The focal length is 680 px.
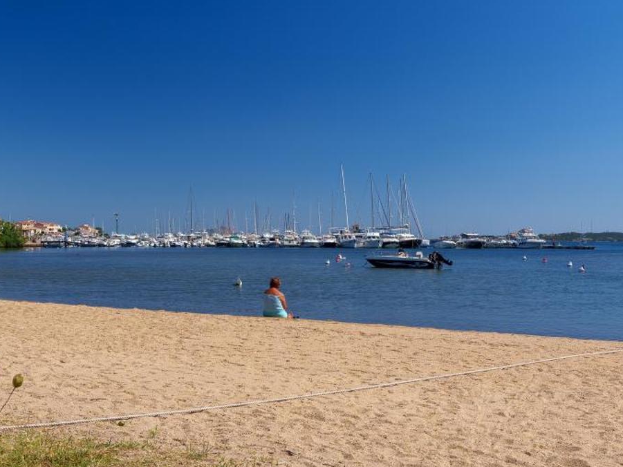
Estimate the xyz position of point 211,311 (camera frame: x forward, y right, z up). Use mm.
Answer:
(21962, -3305, -2498)

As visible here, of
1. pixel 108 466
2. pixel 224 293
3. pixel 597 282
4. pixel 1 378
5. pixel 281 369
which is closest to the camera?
pixel 108 466

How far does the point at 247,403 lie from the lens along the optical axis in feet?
22.9

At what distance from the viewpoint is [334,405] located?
7.17m

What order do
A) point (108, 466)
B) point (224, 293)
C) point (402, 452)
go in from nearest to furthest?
point (108, 466), point (402, 452), point (224, 293)

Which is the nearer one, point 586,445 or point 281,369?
point 586,445

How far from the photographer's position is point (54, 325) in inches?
554

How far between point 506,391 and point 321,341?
4594 millimetres

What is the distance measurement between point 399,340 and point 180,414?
727cm

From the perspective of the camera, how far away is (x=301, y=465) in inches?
198

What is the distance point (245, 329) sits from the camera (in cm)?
1425

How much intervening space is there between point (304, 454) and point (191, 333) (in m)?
8.41

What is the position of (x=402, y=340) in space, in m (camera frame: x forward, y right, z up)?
(13.06, 1.62, -1.98)

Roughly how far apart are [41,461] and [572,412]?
544 centimetres

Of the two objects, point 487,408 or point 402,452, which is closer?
point 402,452

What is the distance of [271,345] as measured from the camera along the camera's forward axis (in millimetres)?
11932

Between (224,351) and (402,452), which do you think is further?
(224,351)

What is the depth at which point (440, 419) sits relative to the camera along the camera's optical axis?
22.5 feet

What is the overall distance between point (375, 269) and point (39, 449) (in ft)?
167

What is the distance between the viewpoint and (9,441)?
4.99 meters

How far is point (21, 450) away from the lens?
4723 mm

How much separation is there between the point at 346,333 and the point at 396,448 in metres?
8.22

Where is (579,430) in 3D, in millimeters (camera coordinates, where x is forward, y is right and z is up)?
(6748, 2435, -1811)
